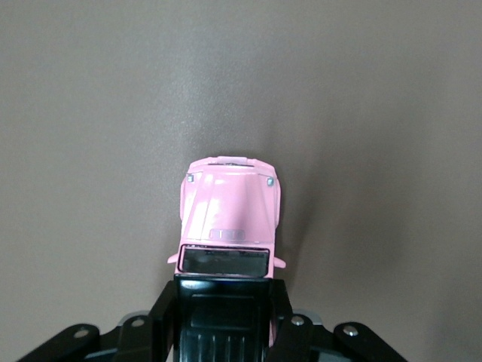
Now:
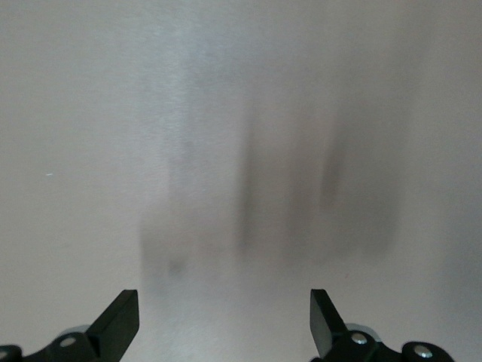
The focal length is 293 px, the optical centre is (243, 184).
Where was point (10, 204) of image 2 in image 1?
out of view
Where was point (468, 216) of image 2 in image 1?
out of view
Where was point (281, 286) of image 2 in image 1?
out of view
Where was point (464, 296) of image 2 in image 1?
out of view
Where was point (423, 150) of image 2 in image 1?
out of view
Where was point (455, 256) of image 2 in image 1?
out of view
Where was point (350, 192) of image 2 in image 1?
out of view
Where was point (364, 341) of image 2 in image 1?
on the gripper
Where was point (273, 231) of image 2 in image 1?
out of view
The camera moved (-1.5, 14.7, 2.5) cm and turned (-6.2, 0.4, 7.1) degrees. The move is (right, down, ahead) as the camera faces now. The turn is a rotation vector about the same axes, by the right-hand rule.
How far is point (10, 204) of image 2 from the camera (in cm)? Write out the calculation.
In image 1: out of view, so can't triangulate
Depth ≈ 17.9 cm
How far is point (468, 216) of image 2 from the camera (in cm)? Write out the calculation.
In image 1: out of view, so can't triangulate
Depth ≈ 18.2 cm
